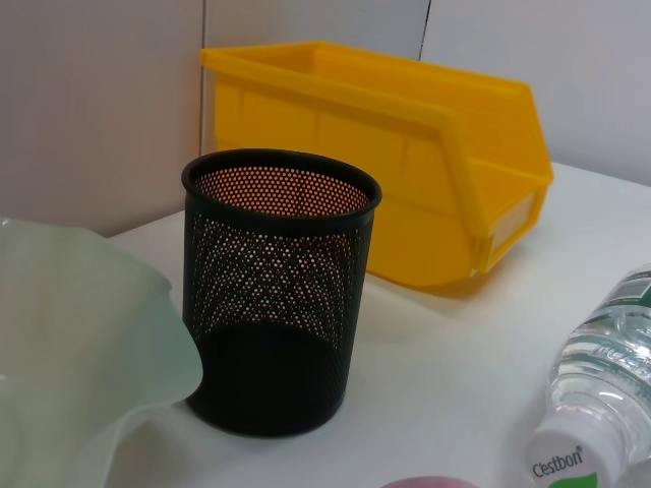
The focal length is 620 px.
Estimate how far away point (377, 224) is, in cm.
38.8
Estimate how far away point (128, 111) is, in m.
0.401
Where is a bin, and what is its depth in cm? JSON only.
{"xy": [407, 173], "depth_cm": 36.1}
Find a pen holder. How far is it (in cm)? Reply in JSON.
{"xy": [276, 295], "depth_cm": 24.1}
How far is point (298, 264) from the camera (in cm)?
23.5
